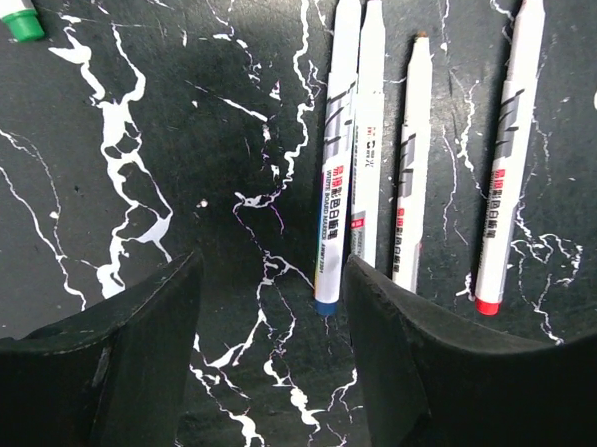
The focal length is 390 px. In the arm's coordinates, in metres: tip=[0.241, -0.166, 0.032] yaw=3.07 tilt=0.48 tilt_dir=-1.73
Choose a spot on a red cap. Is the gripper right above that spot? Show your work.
Red cap: pixel (488, 309)
Going straight down, the gripper lands at: (270, 239)
Gap right in the image ≈ 0.095 m
Gap up in the image ≈ -0.031 m
Image right, in the arm's axes = (cos(yaw), sin(yaw)) = (cos(3.07), sin(3.07)) = (-0.997, 0.072)
Image up, in the arm's axes = (-sin(yaw), cos(yaw)) = (-0.072, -0.997)
Move = gap right × image right + gap up × image up = 0.095 × (-0.997, 0.072) + (-0.031) × (-0.072, -0.997) = (-0.092, 0.038) m
Target = tip + move = (0.241, -0.166) + (-0.092, 0.038) = (0.149, -0.128) m
Distance to move = √((-0.092)² + 0.038²) = 0.100 m
Lined up (within 0.02 m)? 0.100 ≥ 0.02, so no
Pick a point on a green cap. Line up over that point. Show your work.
Green cap: pixel (24, 24)
Going straight down, the gripper lands at: (270, 239)
Gap right in the image ≈ -0.077 m
Gap up in the image ≈ 0.082 m
Image right, in the arm's axes = (cos(yaw), sin(yaw)) = (cos(3.07), sin(3.07)) = (-0.997, 0.072)
Image up, in the arm's axes = (-sin(yaw), cos(yaw)) = (-0.072, -0.997)
Move = gap right × image right + gap up × image up = -0.077 × (-0.997, 0.072) + 0.082 × (-0.072, -0.997) = (0.071, -0.087) m
Target = tip + move = (0.241, -0.166) + (0.071, -0.087) = (0.312, -0.253) m
Distance to move = √(0.071² + (-0.087)²) = 0.112 m
Lined up before moving (within 0.02 m)? 0.112 ≥ 0.02, so no
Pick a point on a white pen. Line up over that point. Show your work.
White pen: pixel (519, 87)
Going straight down, the gripper lands at: (270, 239)
Gap right in the image ≈ 0.087 m
Gap up in the image ≈ 0.062 m
Image right, in the arm's axes = (cos(yaw), sin(yaw)) = (cos(3.07), sin(3.07)) = (-0.997, 0.072)
Image up, in the arm's axes = (-sin(yaw), cos(yaw)) = (-0.072, -0.997)
Move = gap right × image right + gap up × image up = 0.087 × (-0.997, 0.072) + 0.062 × (-0.072, -0.997) = (-0.091, -0.056) m
Target = tip + move = (0.241, -0.166) + (-0.091, -0.056) = (0.150, -0.222) m
Distance to move = √((-0.091)² + (-0.056)²) = 0.107 m
Lined up before moving (within 0.02 m)? 0.107 ≥ 0.02, so no
